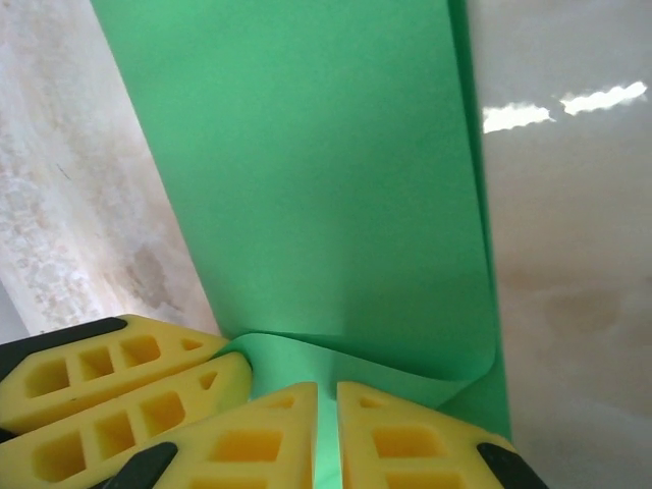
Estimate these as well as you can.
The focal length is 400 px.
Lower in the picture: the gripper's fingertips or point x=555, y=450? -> point x=555, y=450
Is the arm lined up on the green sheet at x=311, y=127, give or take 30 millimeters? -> no
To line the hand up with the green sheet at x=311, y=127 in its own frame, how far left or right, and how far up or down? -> left: 4 millimeters; up: 60 millimeters
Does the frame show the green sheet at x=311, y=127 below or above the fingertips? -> above
